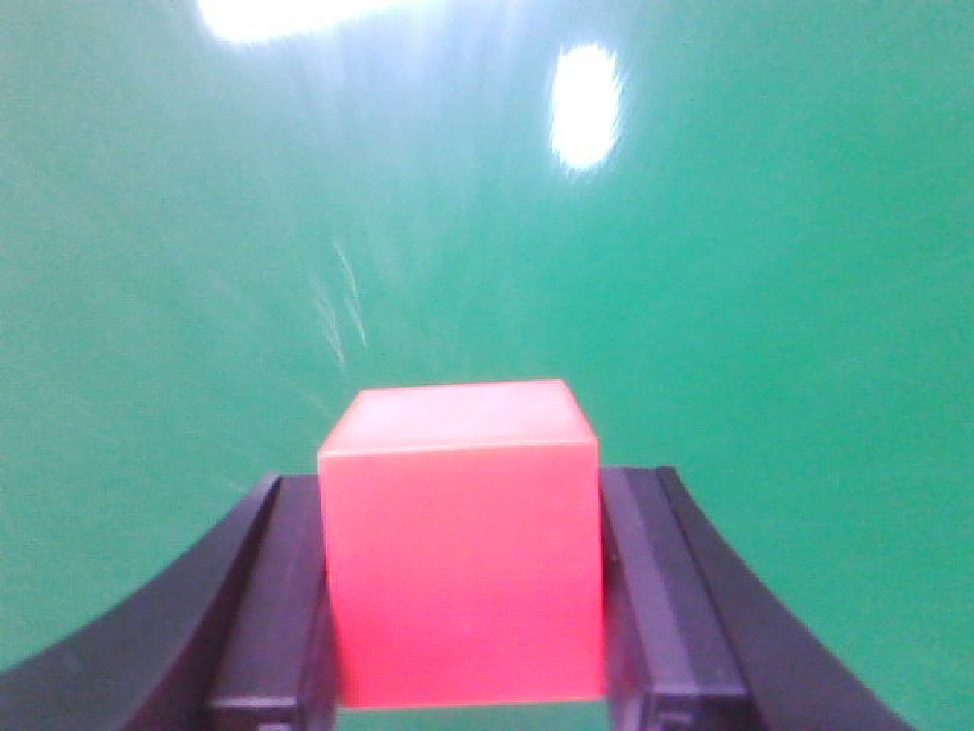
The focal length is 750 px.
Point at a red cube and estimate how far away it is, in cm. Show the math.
Location: (461, 488)
Opposite edges: (326, 550), (600, 538)
Apparent size = √((600 - 326)² + (550 - 538)²) = 274 px
Real size ≈ 3.5 cm
Distance from the camera = focal length × real size / apparent size = 750 × 3.5 / 274 = 9.6 cm
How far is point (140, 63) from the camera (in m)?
0.31
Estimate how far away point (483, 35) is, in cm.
31.5
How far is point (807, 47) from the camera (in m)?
0.31
